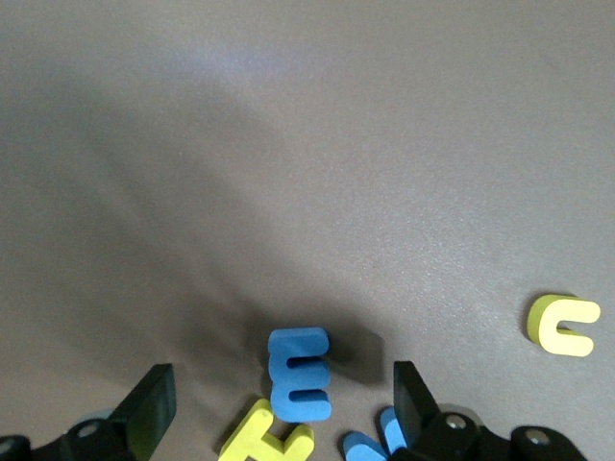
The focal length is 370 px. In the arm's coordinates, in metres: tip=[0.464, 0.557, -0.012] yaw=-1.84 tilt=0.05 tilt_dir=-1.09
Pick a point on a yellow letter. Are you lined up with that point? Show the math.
Yellow letter: at (266, 440)
Where the gripper would land: (285, 367)
Gap right in the image ≈ -0.007 m
Gap up in the image ≈ -0.024 m
Image right, in the arm's axes = (cos(yaw), sin(yaw)) = (cos(-1.84), sin(-1.84)) = (-0.266, -0.964)
Image up, in the arm's axes = (-sin(yaw), cos(yaw)) = (0.964, -0.266)
Move = gap right × image right + gap up × image up = -0.007 × (-0.266, -0.964) + (-0.024) × (0.964, -0.266) = (-0.021, 0.013) m
Goal = tip + move = (0.464, 0.557) + (-0.021, 0.013) = (0.443, 0.570) m
Length of the move = √((-0.021)² + 0.013²) = 0.025 m
Lined up (within 0.02 m)? 0.025 ≥ 0.02, so no
